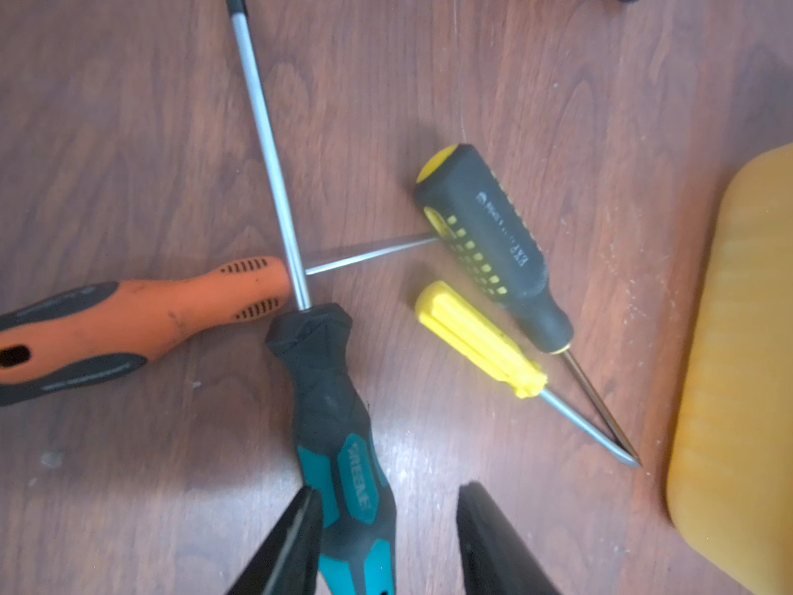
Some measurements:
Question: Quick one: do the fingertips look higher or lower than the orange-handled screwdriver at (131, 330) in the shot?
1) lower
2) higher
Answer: 1) lower

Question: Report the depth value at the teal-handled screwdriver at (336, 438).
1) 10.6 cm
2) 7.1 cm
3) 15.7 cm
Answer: 1) 10.6 cm

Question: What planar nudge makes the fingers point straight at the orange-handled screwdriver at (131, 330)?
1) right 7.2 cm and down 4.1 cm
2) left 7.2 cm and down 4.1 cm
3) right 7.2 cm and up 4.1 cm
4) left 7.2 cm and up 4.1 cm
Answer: 4) left 7.2 cm and up 4.1 cm

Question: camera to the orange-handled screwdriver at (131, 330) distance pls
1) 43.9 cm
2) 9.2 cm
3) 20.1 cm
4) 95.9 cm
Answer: 2) 9.2 cm

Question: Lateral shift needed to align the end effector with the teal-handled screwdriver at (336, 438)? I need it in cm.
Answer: Left 1.8 cm.

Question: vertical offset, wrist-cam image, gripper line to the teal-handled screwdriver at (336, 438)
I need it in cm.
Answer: Up 0.5 cm.

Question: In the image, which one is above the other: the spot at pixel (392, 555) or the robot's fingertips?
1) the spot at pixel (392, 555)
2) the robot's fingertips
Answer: 2) the robot's fingertips

